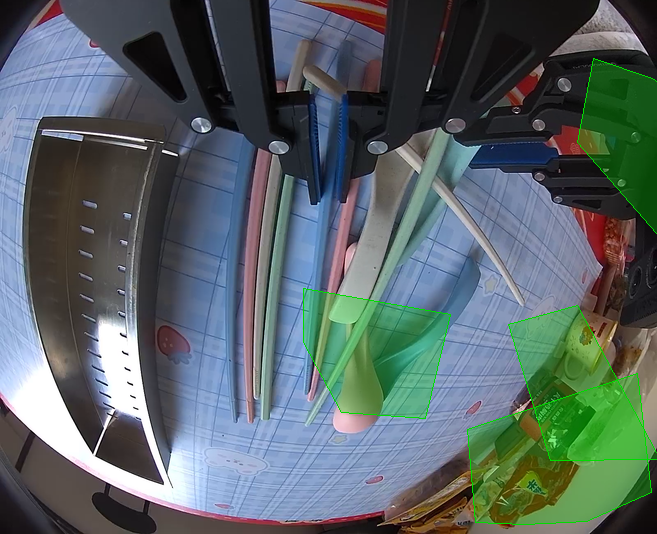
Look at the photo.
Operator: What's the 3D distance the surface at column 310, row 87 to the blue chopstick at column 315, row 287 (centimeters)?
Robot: Roughly 11.1 centimetres
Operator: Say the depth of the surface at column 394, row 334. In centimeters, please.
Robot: Roughly 16.8 centimetres
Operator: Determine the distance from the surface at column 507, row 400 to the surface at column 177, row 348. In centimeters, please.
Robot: Roughly 41.6 centimetres
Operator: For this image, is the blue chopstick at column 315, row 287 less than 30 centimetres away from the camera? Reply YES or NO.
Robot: YES
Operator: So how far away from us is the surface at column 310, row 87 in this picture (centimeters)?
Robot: Roughly 11.0 centimetres
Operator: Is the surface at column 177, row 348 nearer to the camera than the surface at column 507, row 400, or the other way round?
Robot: The surface at column 177, row 348
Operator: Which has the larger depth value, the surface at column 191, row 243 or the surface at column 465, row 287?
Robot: The surface at column 465, row 287
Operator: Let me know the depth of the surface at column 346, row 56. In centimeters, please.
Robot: Roughly 11.1 centimetres
